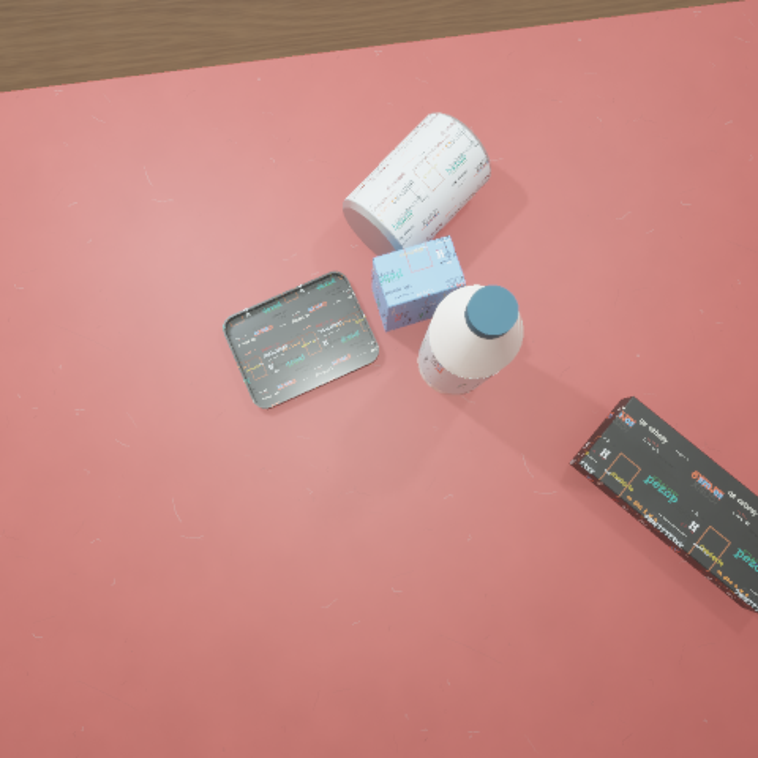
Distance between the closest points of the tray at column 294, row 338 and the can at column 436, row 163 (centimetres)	3.3
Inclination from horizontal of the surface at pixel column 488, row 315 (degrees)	0
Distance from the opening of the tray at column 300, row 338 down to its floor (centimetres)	0.9
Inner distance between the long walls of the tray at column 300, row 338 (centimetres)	8.4
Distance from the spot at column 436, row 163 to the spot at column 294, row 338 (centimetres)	18.6
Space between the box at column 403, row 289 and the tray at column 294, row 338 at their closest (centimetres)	1.1
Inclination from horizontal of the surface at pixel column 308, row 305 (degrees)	0
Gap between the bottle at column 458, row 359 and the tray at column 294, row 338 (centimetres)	3.4
